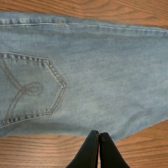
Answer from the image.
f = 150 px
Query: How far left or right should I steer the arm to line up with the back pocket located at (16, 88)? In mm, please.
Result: 160 left
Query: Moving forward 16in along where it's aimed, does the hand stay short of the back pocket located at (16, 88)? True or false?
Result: false
